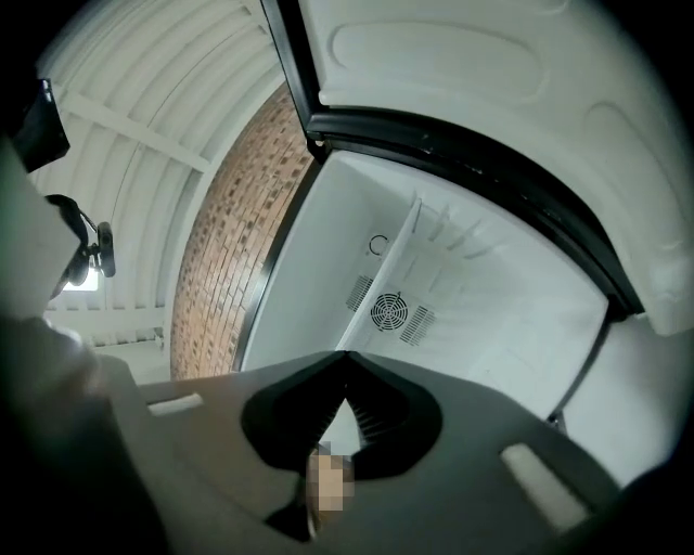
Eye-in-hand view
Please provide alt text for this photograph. A wide-angle view from above a gripper shows an open, empty white compartment with vents, near a brick wall.
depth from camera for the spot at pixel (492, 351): 0.281 m
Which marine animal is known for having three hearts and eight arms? The octopus
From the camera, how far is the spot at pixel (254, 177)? 0.735 m
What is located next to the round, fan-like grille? A slatted vent
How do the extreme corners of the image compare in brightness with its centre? The corners are very dark, whereas the centre is brightly lit.
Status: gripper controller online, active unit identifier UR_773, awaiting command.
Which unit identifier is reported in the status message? UR_773
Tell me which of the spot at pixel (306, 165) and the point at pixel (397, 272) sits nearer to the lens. the point at pixel (397, 272)
